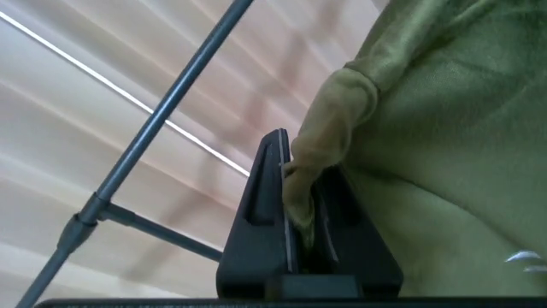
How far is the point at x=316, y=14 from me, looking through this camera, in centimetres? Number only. 72.6
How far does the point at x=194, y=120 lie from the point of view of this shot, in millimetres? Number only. 652
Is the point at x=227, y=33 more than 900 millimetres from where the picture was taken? No.
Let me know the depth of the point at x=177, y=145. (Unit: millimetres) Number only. 663
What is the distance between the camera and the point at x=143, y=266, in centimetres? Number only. 71.3
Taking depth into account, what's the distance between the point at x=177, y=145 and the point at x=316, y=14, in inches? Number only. 19.3
